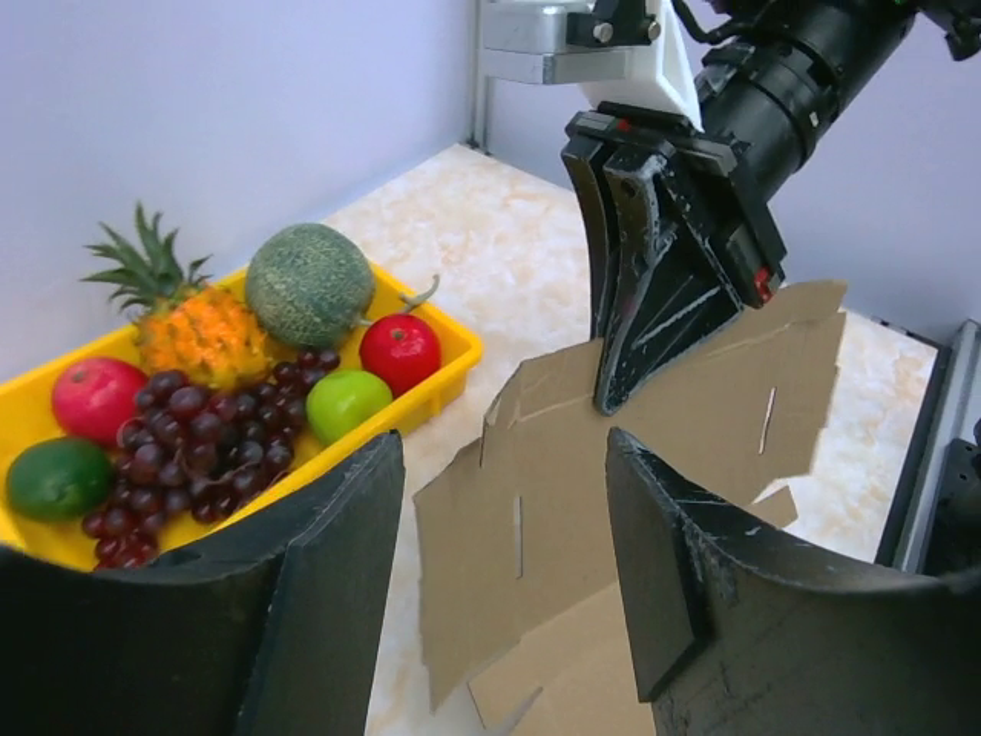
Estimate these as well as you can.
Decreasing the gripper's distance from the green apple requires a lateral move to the left.
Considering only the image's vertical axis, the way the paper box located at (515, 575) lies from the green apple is down.
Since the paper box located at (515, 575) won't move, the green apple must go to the right in the image to meet it.
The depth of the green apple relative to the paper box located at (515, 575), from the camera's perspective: farther.
